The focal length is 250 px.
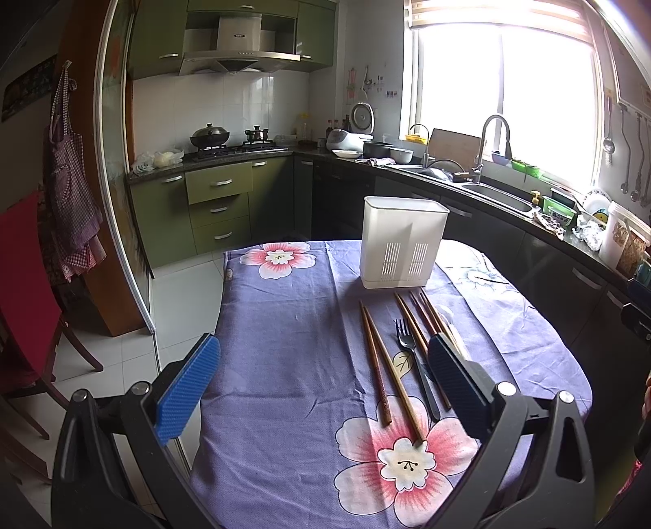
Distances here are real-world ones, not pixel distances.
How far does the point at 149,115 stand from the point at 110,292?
4.888 ft

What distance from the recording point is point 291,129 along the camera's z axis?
2259 mm

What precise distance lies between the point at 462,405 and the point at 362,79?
2.30 meters

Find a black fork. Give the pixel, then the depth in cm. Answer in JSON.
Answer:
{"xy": [413, 358], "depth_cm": 31.8}

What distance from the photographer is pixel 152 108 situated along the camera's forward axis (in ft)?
4.57

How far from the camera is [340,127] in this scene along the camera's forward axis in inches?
77.93

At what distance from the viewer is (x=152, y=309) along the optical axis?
1.32 metres

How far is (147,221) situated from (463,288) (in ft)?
5.97

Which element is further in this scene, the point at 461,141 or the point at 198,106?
the point at 198,106

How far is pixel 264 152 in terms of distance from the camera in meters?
1.70

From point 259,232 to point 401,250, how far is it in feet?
5.76

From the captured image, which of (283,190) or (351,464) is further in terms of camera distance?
(283,190)

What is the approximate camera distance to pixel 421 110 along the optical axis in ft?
5.02

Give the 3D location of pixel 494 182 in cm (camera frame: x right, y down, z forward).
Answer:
(99.8, -49.0, 115.3)

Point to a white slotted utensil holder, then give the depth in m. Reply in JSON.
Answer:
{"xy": [401, 243], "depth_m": 0.407}

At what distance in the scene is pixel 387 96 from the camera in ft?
5.11

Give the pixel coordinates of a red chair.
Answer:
(25,293)

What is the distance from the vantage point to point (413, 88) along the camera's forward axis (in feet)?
4.79

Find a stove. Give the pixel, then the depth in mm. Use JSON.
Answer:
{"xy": [228, 151], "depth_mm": 1704}

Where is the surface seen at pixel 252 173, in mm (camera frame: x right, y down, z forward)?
(-519, -685, 1717)
